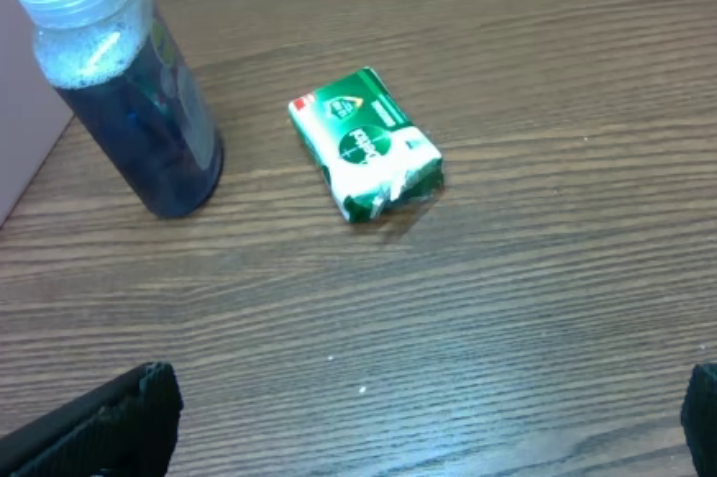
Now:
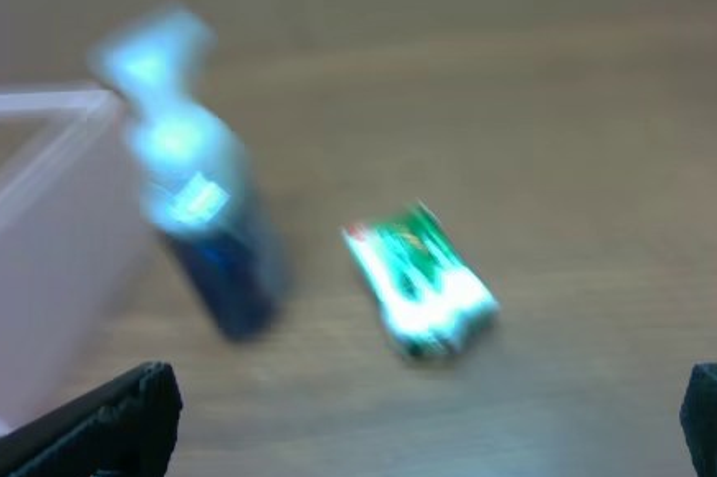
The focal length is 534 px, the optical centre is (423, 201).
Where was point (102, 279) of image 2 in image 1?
[16, 160]
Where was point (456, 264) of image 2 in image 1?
[403, 123]
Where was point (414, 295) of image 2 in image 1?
[358, 158]
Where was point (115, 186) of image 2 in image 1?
[16, 54]
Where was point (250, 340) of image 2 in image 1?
[185, 214]
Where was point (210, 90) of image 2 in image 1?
out of view
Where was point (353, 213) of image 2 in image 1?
[294, 81]
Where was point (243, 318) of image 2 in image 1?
[174, 191]
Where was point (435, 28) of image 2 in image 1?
out of view
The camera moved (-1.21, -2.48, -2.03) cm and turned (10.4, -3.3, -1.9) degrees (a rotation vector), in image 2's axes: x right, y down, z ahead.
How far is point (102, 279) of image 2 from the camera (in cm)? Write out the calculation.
Same point in image 1: (16, 160)
Lens distortion: small
With the camera's turn undone = (16, 160) rotated by (-10.4, 3.3, 1.9) degrees = (62, 244)
Disparity in x = 62 - 102 = -40 px
Pixels from centre = 62 - 423 = -361 px
Depth = (focal length * move right - pixels from centre * move ahead) / disparity = (534 * (-1.21) - (-361) * (-2.03)) / (-40) = (-646.14 - 732.83) / (-40) = -1378.97 / (-40) = 34.5 cm
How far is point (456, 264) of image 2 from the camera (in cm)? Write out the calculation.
Same point in image 1: (403, 123)
Lens distortion: small
With the camera's turn undone = (403, 123) rotated by (-10.4, 3.3, 1.9) degrees = (435, 220)
Disparity in y = 220 - 264 = -44 px
Pixels from centre = 220 - 201 = 19 px
Depth = (focal length * move down - pixels from centre * move ahead) / disparity = (534 * (-2.48) - 19 * (-2.03)) / (-44) = (-1324.32 - (-38.57)) / (-44) = -1285.75 / (-44) = 29.2 cm
